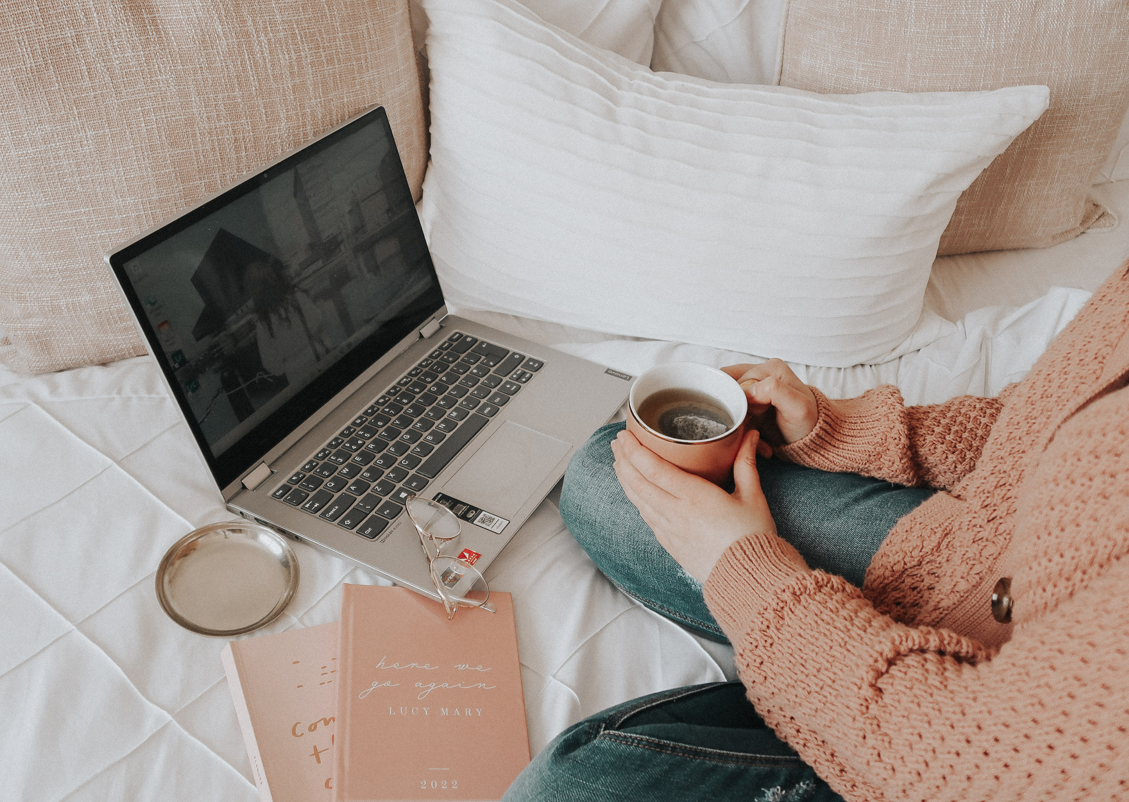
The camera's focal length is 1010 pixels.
**The round silver tray located at 227,578: how wide in cm? Just the number.**
10.4

**Quick check: how far is the silver laptop located at 350,361 from the round silver tray located at 227,578 in cm? Just the number.**
21.7

**real length of the silver laptop located at 350,361 in cm? Just the number.**
36.7

